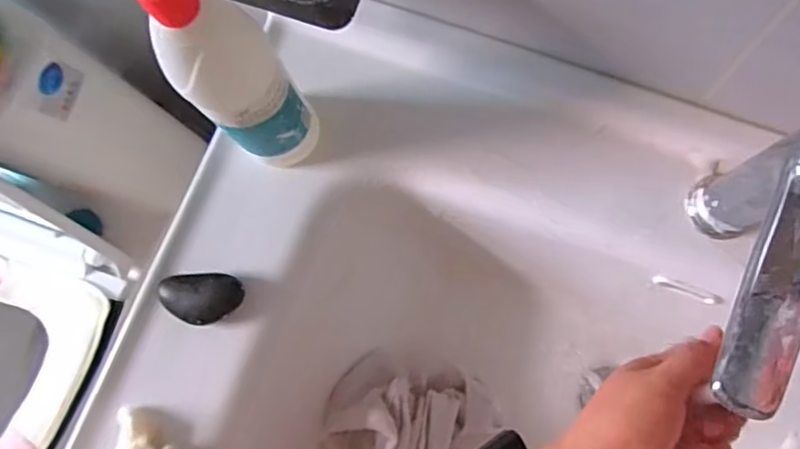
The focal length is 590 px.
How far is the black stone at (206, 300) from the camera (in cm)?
44.8
